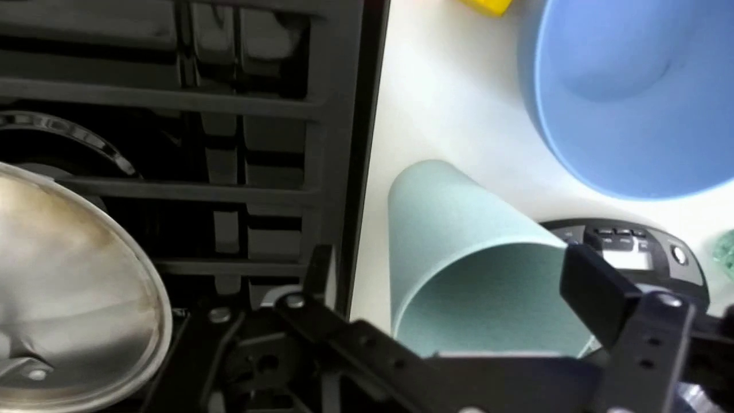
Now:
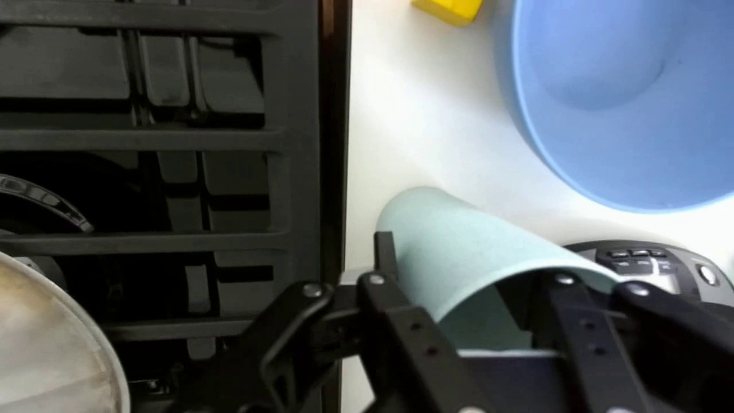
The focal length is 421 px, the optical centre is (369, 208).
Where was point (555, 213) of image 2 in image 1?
[553, 192]
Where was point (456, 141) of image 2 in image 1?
[472, 120]
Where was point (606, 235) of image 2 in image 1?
[596, 215]
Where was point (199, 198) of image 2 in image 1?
[236, 151]
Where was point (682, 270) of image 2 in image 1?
[657, 249]
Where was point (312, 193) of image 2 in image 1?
[342, 160]
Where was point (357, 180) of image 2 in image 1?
[378, 148]
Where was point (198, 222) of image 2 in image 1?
[234, 172]
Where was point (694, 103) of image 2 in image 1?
[691, 105]
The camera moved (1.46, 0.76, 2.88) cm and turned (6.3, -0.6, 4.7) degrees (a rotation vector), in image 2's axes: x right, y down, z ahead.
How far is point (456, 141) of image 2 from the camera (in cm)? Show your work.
In image 1: (472, 120)
Lens distortion: small
With the camera's turn undone = (472, 120) rotated by (-6.3, 0.6, -4.7) degrees = (469, 159)
Shift in y = 159 - 141 = 18 px
Pixels from centre = 159 - 208 = -49 px
Depth = (focal length * move down - pixels from centre * move ahead) / shift = (421 * 0.76 - (-49) * 2.88) / 18 = (319.96 - (-141.12)) / 18 = 461.08 / 18 = 25.6 cm
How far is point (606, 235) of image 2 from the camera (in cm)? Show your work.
In image 1: (596, 215)
Lens distortion: small
With the camera's turn undone = (596, 215) rotated by (-6.3, 0.6, -4.7) degrees = (605, 243)
Shift in y = 243 - 235 = 8 px, too small to triangulate
Depth: about 29.8 cm
